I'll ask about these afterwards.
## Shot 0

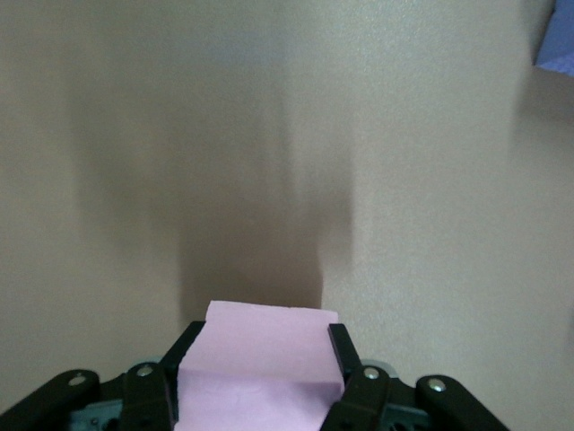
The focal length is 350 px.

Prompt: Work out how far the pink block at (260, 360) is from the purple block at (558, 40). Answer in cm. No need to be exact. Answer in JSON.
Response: {"estimate_cm": 19}

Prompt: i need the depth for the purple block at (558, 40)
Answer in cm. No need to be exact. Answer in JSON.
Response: {"estimate_cm": 16}

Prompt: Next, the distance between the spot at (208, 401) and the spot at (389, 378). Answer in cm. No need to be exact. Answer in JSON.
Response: {"estimate_cm": 6}

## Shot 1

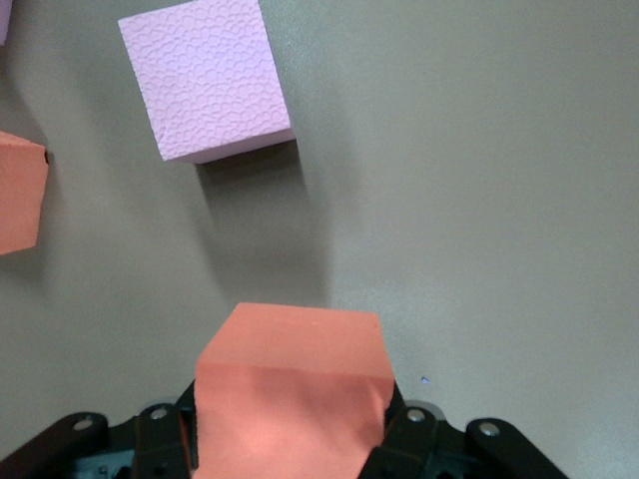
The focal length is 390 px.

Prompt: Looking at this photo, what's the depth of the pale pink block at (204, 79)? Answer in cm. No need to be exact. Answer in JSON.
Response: {"estimate_cm": 17}

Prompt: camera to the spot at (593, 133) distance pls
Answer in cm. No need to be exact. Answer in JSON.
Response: {"estimate_cm": 24}

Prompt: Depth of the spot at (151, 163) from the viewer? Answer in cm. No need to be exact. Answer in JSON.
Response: {"estimate_cm": 23}

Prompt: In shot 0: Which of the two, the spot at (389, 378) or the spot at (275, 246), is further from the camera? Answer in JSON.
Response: {"estimate": "spot at (275, 246)"}

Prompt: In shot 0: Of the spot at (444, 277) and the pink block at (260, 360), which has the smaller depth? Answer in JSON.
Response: {"estimate": "pink block at (260, 360)"}

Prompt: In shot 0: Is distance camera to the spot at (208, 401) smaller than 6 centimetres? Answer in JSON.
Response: {"estimate": false}

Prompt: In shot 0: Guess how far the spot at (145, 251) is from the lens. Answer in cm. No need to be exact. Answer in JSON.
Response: {"estimate_cm": 19}

